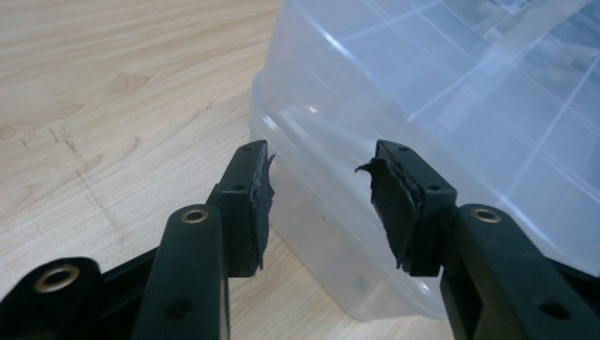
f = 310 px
Of point x=154, y=136 and point x=108, y=210, the one with the larger depth is point x=154, y=136.
In this image, point x=89, y=88 is behind point x=416, y=271 by roughly 205 millimeters.
Comparing point x=173, y=193 with point x=340, y=186, the object at greater depth is point x=173, y=193.
The distance between the lens and point x=347, y=207 is 172 millimeters.
The Euclidean distance from point x=173, y=193 to point x=154, y=136 measures 61 millimeters.
distance from point x=89, y=88 to point x=416, y=271 is roughly 327 millimeters
